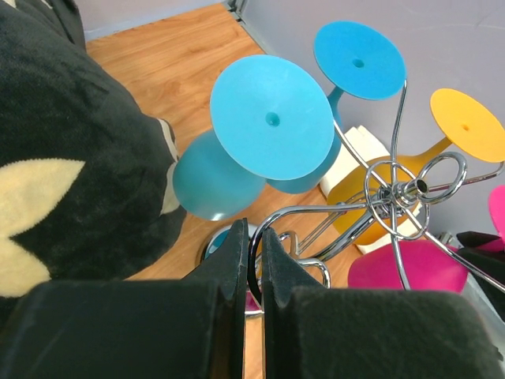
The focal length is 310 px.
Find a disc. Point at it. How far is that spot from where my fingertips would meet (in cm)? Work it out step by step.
Where the fingertips would meet: pixel (255, 230), depth ≈ 14.9 cm
Disc: pixel (272, 118), depth ≈ 17.7 cm
Forward = object depth - fingertip depth = 17.7 - 14.9 = 2.8 cm
Right of the fingertips ≈ 0.9 cm
Down from the fingertips ≈ -6.1 cm
Distance = sqrt(forward^2 + right^2 + down^2) = sqrt(2.8^2 + 0.9^2 + (-6.1)^2) = 6.8 cm
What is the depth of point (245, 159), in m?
0.161
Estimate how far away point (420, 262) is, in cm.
27.2
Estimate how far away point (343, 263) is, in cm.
56.0
